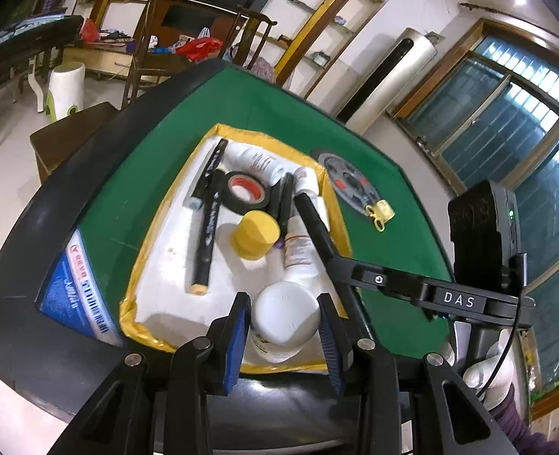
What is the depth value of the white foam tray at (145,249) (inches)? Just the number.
5.7
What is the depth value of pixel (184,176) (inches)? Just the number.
9.0
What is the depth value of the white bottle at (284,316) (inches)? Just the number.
4.0
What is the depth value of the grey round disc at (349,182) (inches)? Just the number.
19.4
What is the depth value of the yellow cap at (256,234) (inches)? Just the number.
8.5
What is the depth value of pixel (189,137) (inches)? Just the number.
11.9
